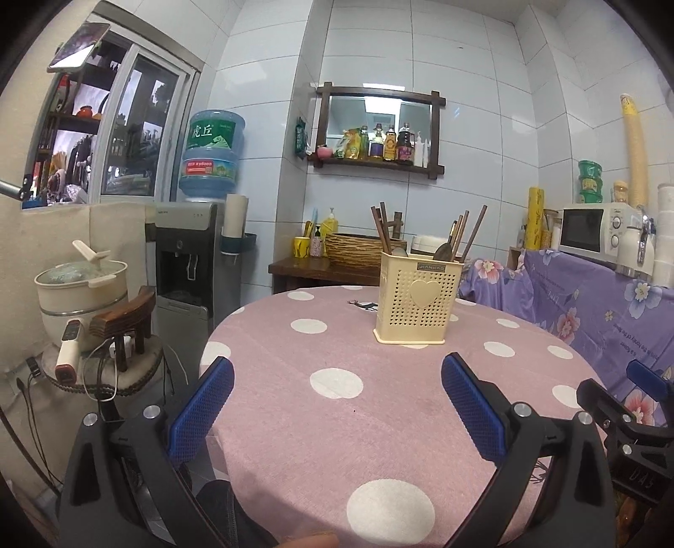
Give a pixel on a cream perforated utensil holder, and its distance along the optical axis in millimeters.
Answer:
[415, 296], 421 millimeters

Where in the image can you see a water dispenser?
(190, 252)

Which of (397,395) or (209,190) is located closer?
(397,395)

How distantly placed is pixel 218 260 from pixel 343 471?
0.941m

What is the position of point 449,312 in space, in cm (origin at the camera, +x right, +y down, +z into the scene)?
(20.3, 5.5, 43.6)

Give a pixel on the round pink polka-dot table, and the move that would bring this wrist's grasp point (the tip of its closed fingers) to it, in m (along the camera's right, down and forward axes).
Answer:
[337, 422], offset (0.000, 0.111, 0.113)

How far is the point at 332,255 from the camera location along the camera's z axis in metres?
1.137

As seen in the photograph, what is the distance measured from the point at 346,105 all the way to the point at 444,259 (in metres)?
1.352

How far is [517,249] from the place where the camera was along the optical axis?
4.049ft

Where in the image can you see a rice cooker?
(80, 294)

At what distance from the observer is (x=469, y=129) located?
47.77 inches

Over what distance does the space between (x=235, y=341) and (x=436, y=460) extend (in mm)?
337

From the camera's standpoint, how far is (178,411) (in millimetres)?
64

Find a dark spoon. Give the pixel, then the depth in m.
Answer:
[443,251], 0.451 m

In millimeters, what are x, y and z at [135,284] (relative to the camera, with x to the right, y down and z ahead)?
(-839, 8, 828)

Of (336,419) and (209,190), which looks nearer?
(336,419)

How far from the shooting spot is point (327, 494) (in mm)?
153

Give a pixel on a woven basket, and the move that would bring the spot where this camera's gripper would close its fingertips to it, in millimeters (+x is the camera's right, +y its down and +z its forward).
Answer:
(358,248), offset (85, -175, 916)

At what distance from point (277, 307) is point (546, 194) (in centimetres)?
162.5

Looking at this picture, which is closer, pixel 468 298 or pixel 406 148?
pixel 468 298

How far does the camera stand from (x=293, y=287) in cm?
111.8

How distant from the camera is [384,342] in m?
0.438

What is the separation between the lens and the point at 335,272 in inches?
41.24
